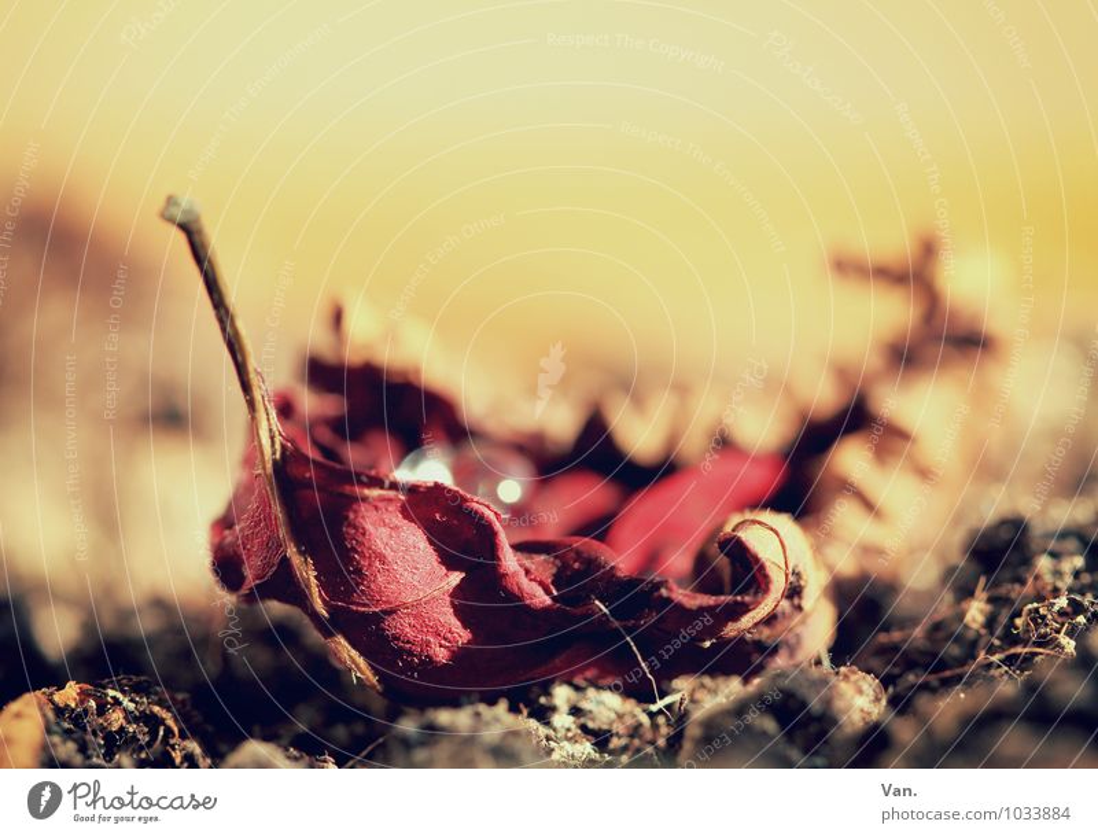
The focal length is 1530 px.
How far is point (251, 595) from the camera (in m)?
0.129
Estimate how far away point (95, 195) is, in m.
0.127
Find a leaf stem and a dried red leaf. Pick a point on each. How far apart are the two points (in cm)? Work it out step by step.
Leaf stem: at (251, 389), depth ≈ 12.4 cm
Dried red leaf: at (467, 564), depth ≈ 12.8 cm
Offset across the image ≈ 2.3 cm
Depth offset = 12.8 - 12.4 = 0.4 cm
Straight-line distance = √(offset across the image² + depth offset²) = √(2.3² + 0.4²) = 2.3 cm
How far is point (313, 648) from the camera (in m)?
0.129
